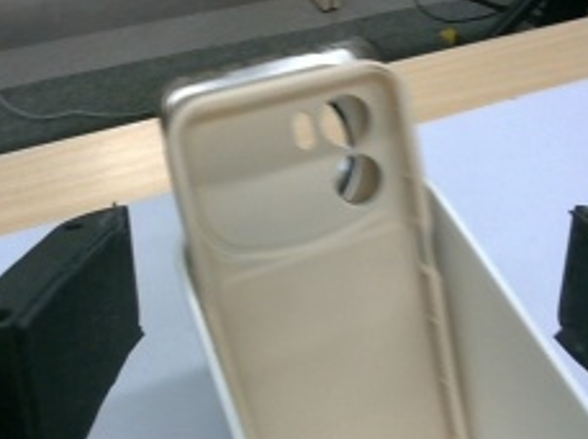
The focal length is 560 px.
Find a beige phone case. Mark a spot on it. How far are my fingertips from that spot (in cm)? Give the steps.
Where the fingertips would meet: pixel (352, 235), depth ≈ 11.4 cm
Beige phone case: pixel (296, 175), depth ≈ 18.5 cm
Ahead = object depth - fingertip depth = 18.5 - 11.4 = 7.1 cm
Right of the fingertips ≈ -1.2 cm
Down from the fingertips ≈ -1.5 cm
Straight-line distance = √(ahead² + right² + down²) = √(7.1² + (-1.2)² + (-1.5)²) = 7.4 cm
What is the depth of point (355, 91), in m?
0.180
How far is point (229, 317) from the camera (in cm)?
18.5
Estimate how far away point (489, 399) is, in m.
0.196
